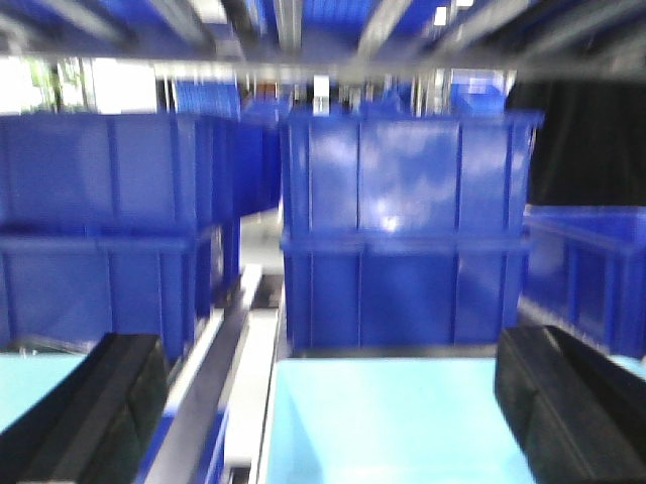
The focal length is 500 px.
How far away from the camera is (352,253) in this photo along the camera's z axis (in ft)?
2.187

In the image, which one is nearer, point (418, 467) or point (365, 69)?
point (418, 467)

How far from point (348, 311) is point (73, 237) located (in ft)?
1.262

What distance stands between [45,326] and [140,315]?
0.132 metres

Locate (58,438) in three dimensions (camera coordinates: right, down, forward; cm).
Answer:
(-4.3, 3.5, 8.2)

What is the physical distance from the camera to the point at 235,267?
37.89 inches

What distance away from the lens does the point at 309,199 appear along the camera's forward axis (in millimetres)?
669

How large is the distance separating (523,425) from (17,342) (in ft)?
2.458

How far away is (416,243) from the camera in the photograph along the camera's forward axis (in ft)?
2.211

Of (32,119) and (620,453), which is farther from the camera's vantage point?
(32,119)

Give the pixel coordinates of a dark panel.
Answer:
[585,140]

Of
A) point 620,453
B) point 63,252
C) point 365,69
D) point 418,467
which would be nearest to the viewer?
point 620,453

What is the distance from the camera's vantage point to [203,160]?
69.5 centimetres

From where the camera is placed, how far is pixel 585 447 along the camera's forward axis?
82mm

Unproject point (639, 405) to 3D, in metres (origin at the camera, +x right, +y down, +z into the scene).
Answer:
(0.052, 0.029, 0.082)

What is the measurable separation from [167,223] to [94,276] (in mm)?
115

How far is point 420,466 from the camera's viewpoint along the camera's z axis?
1.422 ft

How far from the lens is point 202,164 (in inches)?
27.26
